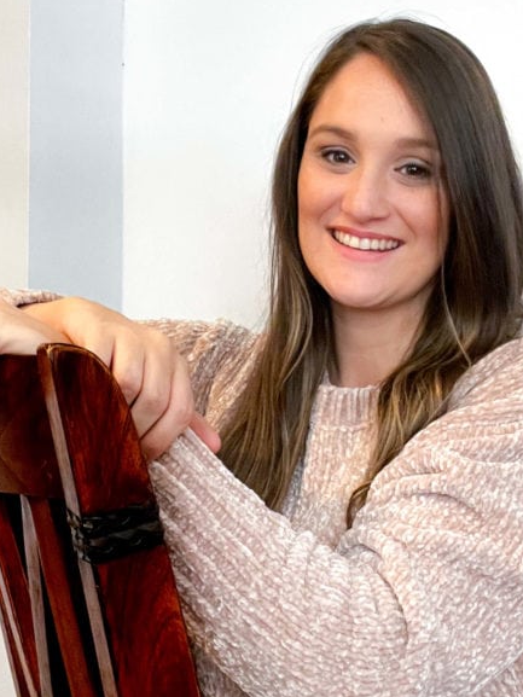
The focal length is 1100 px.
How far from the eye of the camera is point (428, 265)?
114cm

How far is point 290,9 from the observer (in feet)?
6.37

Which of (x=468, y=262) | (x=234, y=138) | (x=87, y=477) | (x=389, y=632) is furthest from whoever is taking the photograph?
(x=234, y=138)

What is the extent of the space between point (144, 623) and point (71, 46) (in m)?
1.61

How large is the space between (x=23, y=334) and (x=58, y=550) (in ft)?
0.54

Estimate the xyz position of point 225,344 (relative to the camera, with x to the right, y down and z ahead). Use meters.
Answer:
(-0.04, 0.00, 1.35)

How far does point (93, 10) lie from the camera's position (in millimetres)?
2087

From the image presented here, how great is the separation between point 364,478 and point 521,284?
0.26m

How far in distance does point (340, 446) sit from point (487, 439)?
29cm

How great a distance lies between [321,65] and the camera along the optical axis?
4.07 ft

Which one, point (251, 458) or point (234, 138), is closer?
point (251, 458)

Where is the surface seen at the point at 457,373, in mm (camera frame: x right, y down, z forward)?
(189, 24, 1062)

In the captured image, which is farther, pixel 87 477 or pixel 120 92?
pixel 120 92

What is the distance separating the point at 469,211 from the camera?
3.63ft

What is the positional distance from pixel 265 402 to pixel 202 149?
0.94 metres

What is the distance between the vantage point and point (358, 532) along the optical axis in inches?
34.3

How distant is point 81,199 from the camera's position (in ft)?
6.68

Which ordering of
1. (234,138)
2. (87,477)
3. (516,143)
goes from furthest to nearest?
(234,138) > (516,143) > (87,477)

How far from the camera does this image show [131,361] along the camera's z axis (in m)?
0.77

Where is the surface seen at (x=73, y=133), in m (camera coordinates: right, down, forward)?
(-0.35, -0.40, 2.02)

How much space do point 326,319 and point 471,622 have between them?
51cm

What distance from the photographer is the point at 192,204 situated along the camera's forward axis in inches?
80.1
